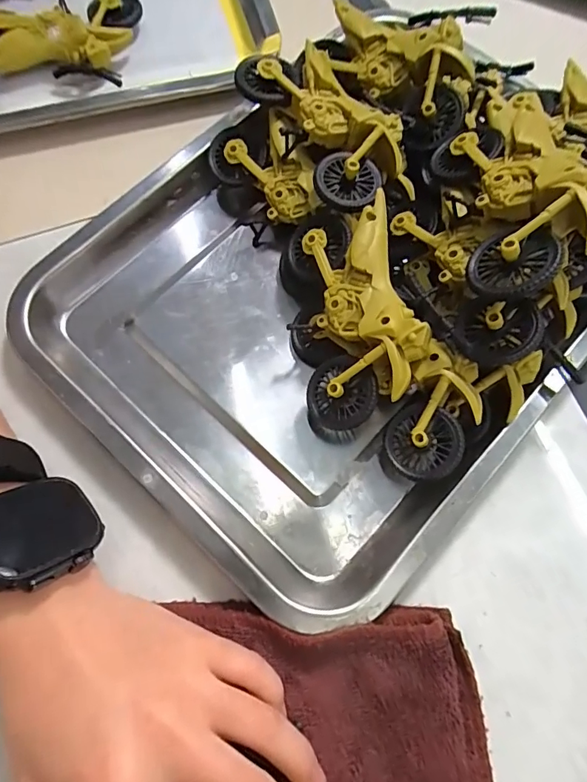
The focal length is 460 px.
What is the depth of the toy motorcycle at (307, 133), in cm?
27.2
